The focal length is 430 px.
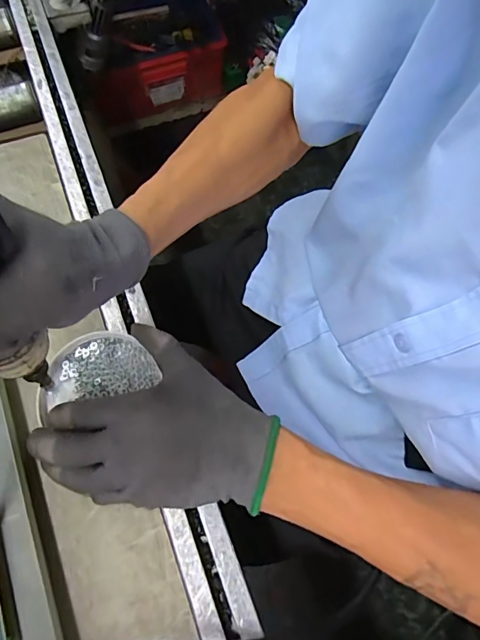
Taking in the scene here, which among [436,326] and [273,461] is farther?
[273,461]

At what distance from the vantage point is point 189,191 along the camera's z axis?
27.7cm

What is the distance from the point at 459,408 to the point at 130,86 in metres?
0.867

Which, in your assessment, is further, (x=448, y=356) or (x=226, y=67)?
(x=226, y=67)

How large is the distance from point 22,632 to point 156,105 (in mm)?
939

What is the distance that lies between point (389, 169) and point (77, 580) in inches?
14.23

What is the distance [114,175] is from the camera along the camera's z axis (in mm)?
951

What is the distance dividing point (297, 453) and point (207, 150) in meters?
0.222

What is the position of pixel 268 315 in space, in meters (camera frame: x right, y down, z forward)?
(0.032, -0.011, 0.514)

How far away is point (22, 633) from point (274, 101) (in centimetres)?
40.1

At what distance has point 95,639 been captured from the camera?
0.306 m

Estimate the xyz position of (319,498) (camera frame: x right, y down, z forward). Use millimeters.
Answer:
(51, 114, 309)

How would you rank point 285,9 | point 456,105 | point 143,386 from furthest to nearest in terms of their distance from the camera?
point 285,9, point 143,386, point 456,105

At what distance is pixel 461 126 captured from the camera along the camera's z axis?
0.754 feet

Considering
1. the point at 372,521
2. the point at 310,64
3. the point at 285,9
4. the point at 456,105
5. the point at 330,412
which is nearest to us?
the point at 456,105

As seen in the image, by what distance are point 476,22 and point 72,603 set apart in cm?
42.6

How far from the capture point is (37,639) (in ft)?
0.939

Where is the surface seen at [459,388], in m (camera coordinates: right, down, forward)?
(0.135, 0.038, 0.284)

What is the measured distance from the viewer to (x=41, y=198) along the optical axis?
0.393 meters

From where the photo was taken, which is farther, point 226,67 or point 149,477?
point 226,67

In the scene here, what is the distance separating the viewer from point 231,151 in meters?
0.301

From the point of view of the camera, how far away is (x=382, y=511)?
0.304 meters

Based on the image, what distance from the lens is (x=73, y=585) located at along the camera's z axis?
0.315 meters
